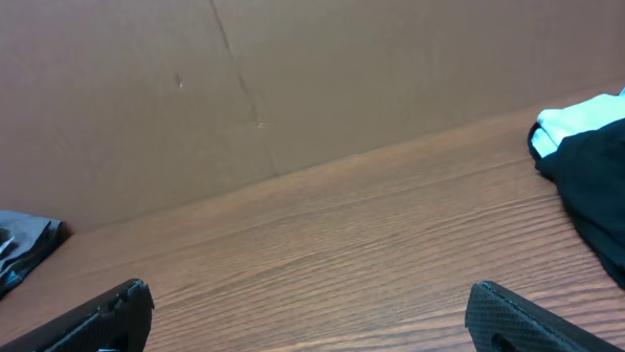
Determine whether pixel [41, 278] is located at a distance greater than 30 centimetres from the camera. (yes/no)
yes
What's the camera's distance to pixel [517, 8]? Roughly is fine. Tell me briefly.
I'd estimate 53 centimetres.
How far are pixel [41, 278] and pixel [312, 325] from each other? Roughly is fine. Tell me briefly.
About 54 centimetres apart.
